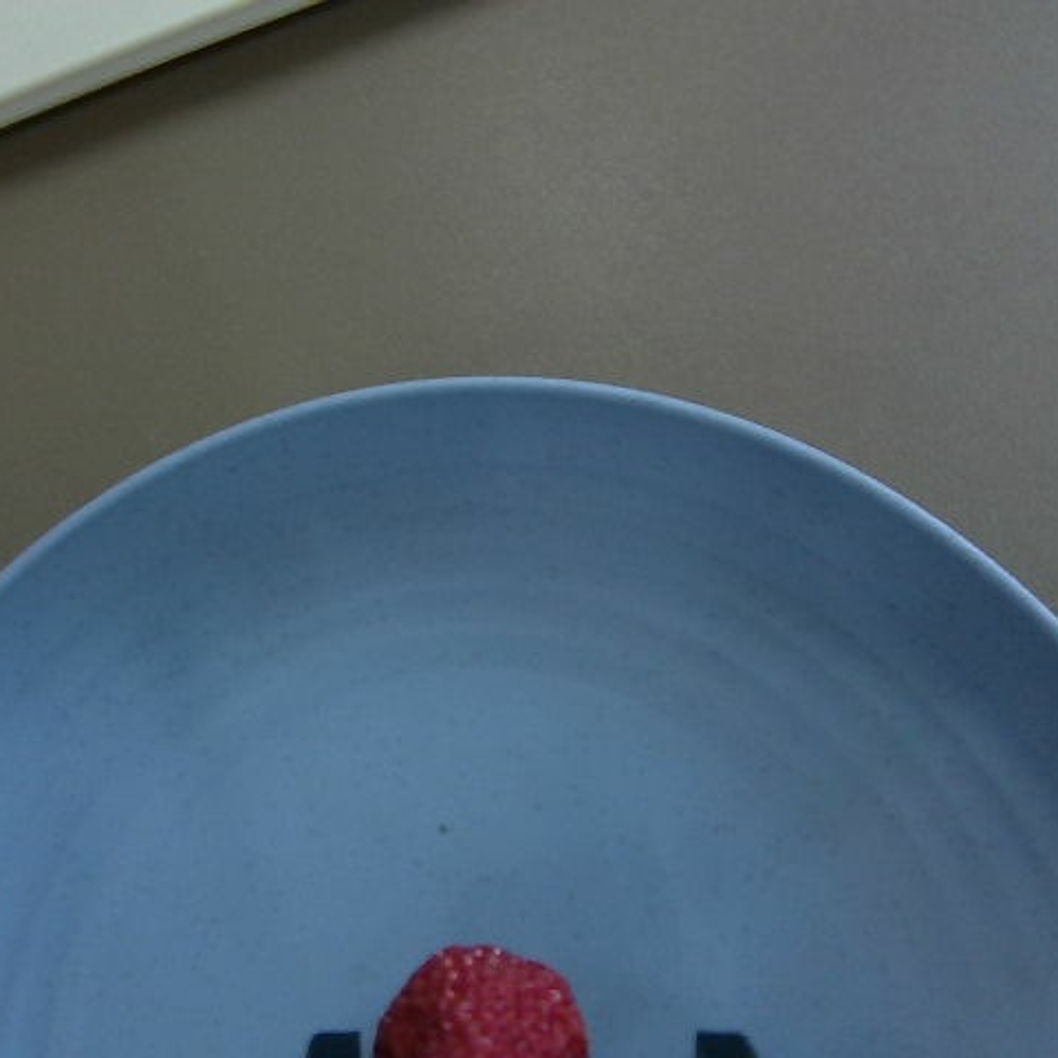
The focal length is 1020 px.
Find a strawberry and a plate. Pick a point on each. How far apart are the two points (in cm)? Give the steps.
Strawberry: pixel (481, 1010), depth ~ 14.5 cm
Plate: pixel (393, 660), depth ~ 18.6 cm
Offset across the image ~ 4.7 cm
Depth offset = 18.6 - 14.5 = 4.1 cm
Total distance = sqrt(offset across the image**2 + depth offset**2) = sqrt(4.7**2 + 4.1**2) = 6.2 cm
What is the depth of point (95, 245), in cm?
23.7
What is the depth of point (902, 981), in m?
0.16
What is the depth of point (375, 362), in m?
0.22
